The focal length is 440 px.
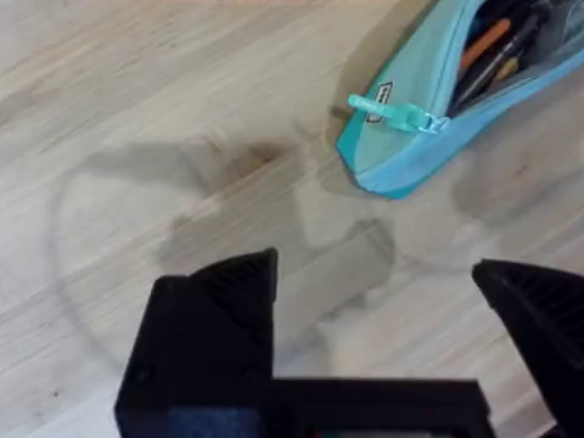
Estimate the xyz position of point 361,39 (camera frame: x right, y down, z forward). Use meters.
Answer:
(0.059, -0.151, 0.376)

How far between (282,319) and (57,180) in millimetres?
210

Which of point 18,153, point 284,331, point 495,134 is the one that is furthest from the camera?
point 495,134

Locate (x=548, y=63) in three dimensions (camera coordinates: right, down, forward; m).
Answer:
(0.178, -0.108, 0.315)

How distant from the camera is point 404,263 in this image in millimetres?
398

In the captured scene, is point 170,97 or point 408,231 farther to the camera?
point 408,231

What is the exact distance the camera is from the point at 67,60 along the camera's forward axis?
329mm

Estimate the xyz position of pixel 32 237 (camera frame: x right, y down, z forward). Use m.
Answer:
(-0.197, 0.014, 0.331)

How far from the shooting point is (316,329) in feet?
1.259

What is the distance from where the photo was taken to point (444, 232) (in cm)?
40.5

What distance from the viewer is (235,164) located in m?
0.360

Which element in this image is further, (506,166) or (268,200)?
(506,166)

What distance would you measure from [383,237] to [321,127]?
111 millimetres

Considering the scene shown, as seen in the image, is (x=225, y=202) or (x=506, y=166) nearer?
(x=225, y=202)

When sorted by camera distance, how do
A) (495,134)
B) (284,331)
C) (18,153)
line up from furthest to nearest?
(495,134)
(284,331)
(18,153)

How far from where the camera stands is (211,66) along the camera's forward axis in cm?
35.1

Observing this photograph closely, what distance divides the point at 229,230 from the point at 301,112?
4.50 inches

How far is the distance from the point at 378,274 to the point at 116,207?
22.8 centimetres

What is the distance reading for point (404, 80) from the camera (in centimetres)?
32.7

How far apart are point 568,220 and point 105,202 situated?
42.1 centimetres

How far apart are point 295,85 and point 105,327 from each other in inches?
9.74

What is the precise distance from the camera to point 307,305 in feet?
1.248

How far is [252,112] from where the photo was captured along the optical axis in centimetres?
36.0
